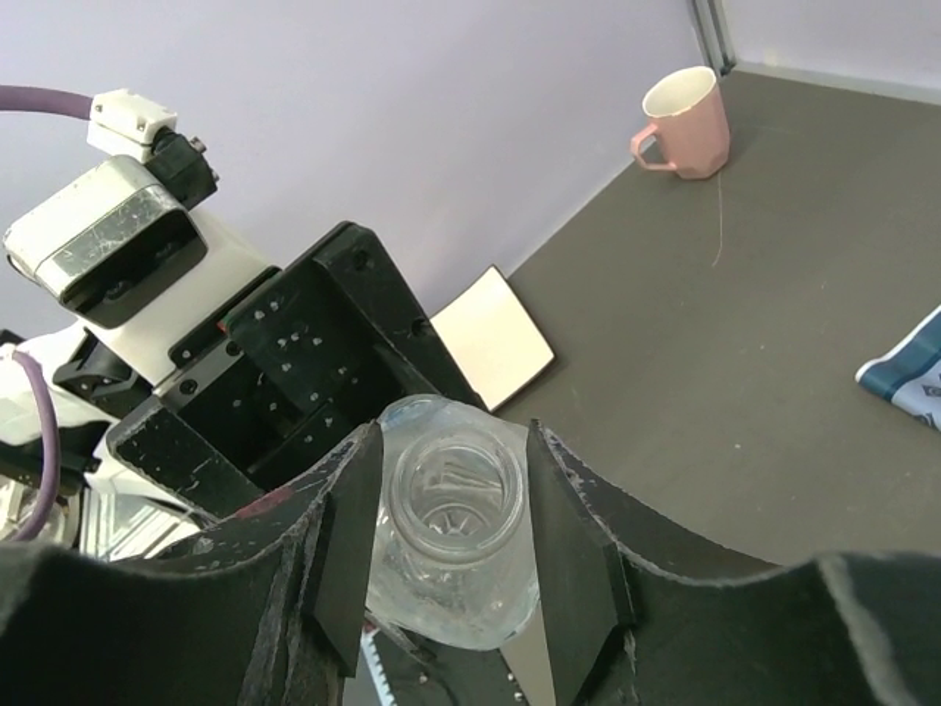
<question>Quick check: width of the pink mug?</question>
<answer>around 0.097 metres</answer>
<question>depth of the pink mug</question>
<answer>around 0.644 metres</answer>
